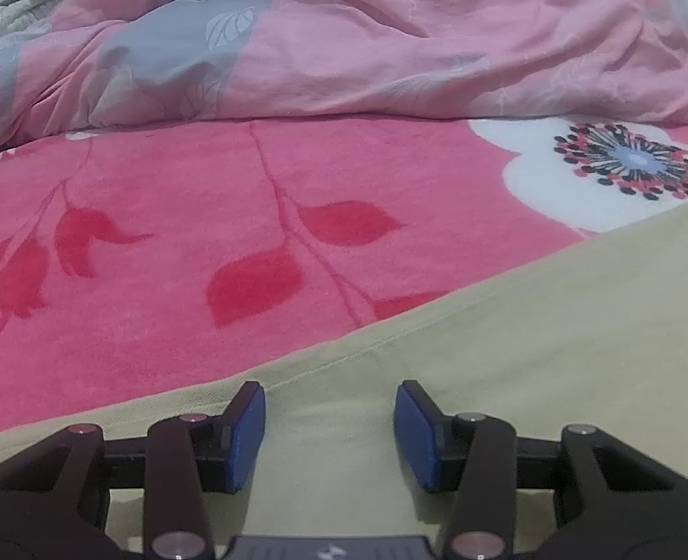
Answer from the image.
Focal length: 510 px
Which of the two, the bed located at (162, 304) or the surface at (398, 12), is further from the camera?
The surface at (398, 12) is the farther one.
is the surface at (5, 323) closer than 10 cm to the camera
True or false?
False
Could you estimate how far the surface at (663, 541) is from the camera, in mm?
54 mm.
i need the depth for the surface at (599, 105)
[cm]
Maybe 37.5 cm.
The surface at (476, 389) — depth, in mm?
That's 150 mm.
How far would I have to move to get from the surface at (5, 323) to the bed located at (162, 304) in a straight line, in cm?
Estimated: 8.2 cm.
